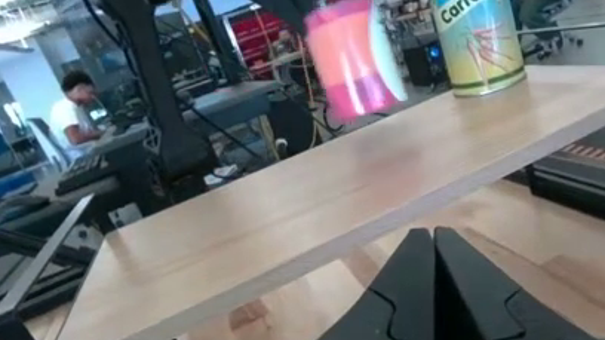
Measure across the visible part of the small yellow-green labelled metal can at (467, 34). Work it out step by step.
Physical size ~ 6.9 cm
Edges: (439, 41), (514, 23)
Size in pixels = sqrt((514 - 439)**2 + (41 - 23)**2) = 77 px
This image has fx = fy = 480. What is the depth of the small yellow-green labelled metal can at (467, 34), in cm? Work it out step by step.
Depth = focal length * physical size / size in pixels = 480 * 6.9 / 77 = 43.0 cm
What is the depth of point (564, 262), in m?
0.407
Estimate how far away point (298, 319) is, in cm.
46.4
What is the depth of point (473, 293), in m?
0.072
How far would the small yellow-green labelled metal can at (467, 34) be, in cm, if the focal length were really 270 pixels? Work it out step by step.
Depth = focal length * physical size / size in pixels = 270 * 6.9 / 77 = 24.2 cm
